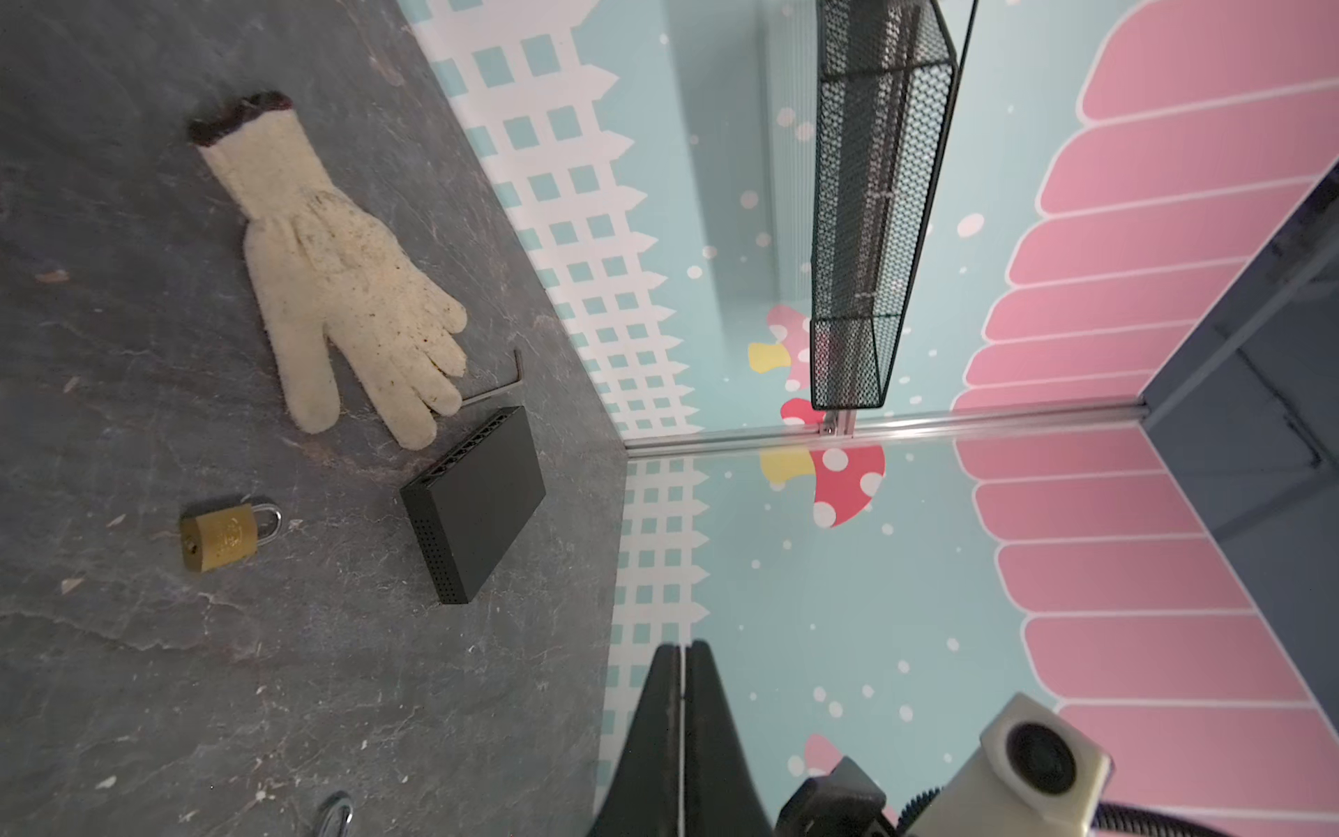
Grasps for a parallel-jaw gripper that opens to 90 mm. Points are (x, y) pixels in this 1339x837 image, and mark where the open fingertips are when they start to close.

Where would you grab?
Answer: [[232, 483], [241, 579]]

